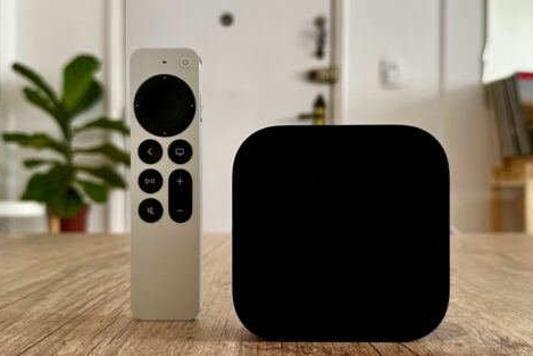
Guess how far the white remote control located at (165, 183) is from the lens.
17 inches
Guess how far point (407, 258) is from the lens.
17 inches
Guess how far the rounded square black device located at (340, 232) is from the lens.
17 inches
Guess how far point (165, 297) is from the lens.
17 inches
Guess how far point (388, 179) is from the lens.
17 inches
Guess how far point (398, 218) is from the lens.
17 inches
